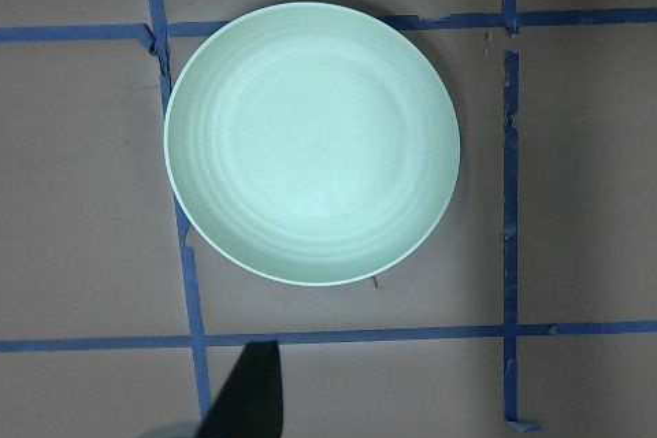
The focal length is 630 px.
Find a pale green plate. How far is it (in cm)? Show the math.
Location: (312, 136)
Opposite edges: (164, 143), (459, 143)
Apparent span = 459 - 164 = 295 px
Actual span: about 19.8 cm
Distance from the camera = focal length * actual span / apparent span = 630 * 19.8 / 295 = 42.3 cm
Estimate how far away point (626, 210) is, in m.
0.47
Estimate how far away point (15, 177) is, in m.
0.46
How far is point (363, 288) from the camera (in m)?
0.48
